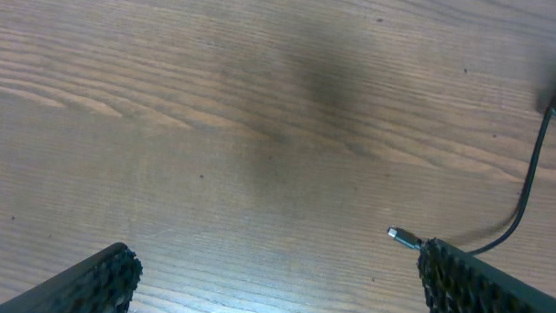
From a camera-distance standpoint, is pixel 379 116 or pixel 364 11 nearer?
pixel 379 116

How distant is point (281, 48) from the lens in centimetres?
34.4

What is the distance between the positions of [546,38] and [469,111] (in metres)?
0.156

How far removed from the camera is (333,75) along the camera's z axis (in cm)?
34.1

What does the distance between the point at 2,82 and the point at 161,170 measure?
19.7 centimetres

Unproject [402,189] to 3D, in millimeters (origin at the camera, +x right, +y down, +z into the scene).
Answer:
(132, 35, 316)

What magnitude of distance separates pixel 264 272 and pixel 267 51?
0.239 m

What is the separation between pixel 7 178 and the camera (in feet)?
0.948

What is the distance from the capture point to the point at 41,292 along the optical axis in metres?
0.063

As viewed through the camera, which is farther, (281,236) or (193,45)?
(193,45)

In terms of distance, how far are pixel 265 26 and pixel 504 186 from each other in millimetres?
323

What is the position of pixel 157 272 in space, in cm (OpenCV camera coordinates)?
(-11.4, 10.9, 28.0)

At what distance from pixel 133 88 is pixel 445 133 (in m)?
0.349

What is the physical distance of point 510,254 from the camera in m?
0.307

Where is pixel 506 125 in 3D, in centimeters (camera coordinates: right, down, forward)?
(26.4, -3.6, 34.2)

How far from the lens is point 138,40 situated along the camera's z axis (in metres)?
0.333

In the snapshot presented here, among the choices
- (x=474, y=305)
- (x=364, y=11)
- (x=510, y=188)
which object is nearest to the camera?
(x=474, y=305)

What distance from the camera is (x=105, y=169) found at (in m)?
0.297

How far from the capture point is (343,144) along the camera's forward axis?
0.323m

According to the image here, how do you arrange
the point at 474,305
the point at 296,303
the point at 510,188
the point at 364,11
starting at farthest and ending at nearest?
the point at 364,11, the point at 510,188, the point at 296,303, the point at 474,305

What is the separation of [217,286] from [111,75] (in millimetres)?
249

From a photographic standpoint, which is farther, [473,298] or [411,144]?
[411,144]

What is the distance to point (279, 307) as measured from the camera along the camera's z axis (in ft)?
0.921
